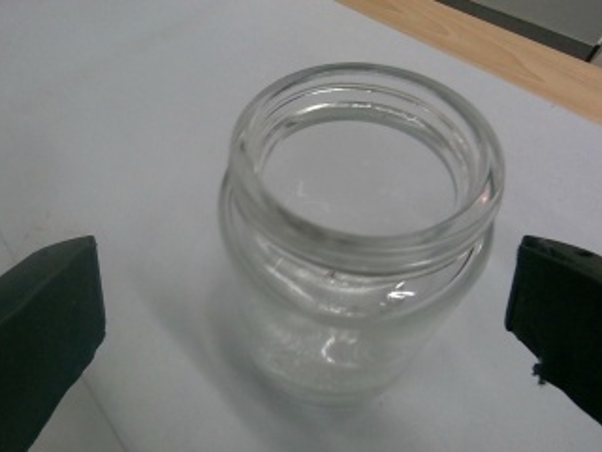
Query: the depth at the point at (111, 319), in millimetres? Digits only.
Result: 172
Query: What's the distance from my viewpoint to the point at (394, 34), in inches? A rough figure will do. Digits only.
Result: 12
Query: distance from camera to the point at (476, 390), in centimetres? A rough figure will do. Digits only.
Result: 16
